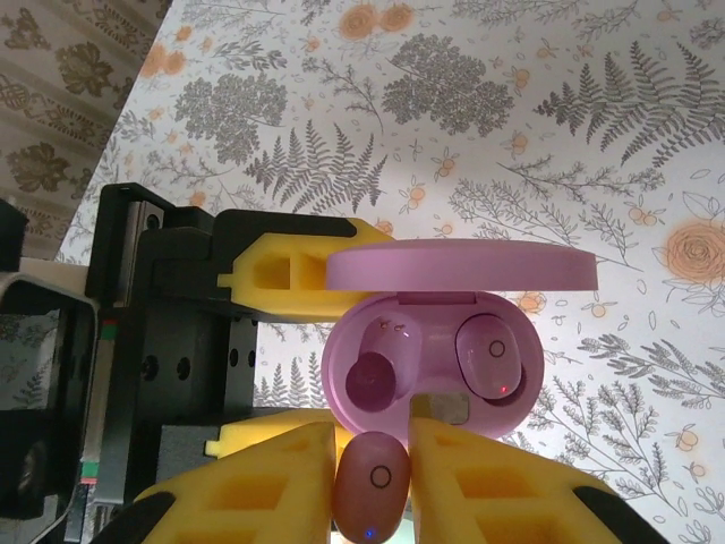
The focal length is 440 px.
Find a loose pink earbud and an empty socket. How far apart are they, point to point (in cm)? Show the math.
Loose pink earbud: pixel (378, 491), depth: about 8.3 cm
Empty socket: pixel (369, 384), depth: about 11.2 cm
Offset in the image plane: about 1.3 cm
Depth offset = 11.2 - 8.3 = 2.9 cm
Distance = sqrt(offset in the image plane^2 + depth offset^2) = sqrt(1.3^2 + 2.9^2) = 3.2 cm
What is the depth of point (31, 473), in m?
0.100
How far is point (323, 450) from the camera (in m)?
0.077
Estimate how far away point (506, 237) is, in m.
0.360
